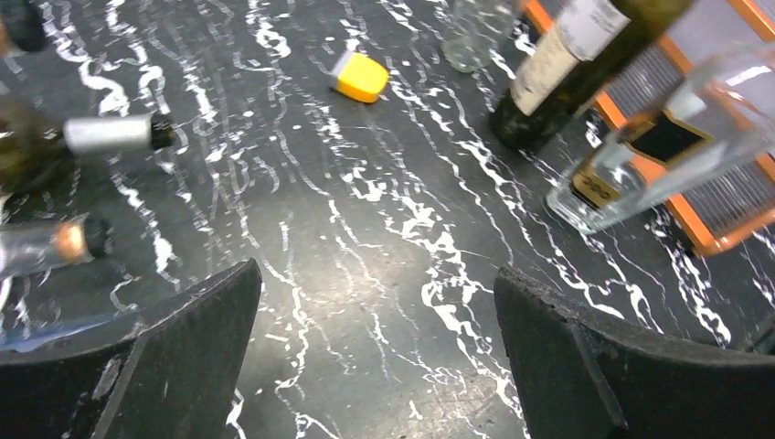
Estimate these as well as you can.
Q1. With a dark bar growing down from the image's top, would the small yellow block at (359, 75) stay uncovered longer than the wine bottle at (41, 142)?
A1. no

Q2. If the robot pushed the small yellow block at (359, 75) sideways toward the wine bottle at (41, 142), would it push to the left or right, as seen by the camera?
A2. left

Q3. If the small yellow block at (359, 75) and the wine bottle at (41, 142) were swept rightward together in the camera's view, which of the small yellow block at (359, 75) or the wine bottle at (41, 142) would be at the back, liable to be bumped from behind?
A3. the wine bottle

